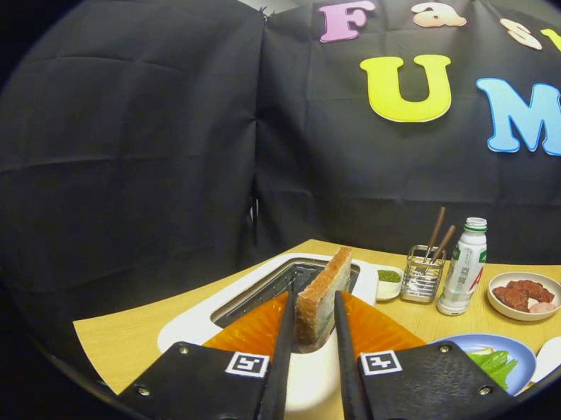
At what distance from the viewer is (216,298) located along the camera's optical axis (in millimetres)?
184

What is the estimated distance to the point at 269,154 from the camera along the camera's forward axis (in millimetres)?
909

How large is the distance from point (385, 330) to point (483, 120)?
751 mm

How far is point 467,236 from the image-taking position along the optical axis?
26.5cm

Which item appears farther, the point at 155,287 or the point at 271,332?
the point at 155,287

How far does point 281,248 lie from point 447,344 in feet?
2.973

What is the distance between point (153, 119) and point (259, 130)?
0.465 meters

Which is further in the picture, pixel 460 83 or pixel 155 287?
pixel 155 287

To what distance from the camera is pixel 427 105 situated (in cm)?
53.2

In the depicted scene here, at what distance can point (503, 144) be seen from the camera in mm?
395

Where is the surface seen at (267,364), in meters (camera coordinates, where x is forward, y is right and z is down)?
(0.066, -0.008, 0.067)

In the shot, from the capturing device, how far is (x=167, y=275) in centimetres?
69.9

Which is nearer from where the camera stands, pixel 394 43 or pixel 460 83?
pixel 460 83

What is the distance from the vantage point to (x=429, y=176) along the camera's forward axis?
56.8cm

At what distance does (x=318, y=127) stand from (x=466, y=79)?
58.2cm

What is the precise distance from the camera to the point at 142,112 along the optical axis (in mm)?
553

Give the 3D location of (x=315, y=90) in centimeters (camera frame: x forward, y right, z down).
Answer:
(74.8, 11.7, -52.1)

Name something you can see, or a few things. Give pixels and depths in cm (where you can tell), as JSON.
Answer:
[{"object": "white dish", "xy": [558, 350]}, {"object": "blue plate", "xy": [523, 358]}, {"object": "leafy greens", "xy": [494, 365]}, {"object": "light wooden counter", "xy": [129, 340]}, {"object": "white toaster", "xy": [193, 326], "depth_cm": 13.8}, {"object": "green cap", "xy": [475, 224], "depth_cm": 25.3}]
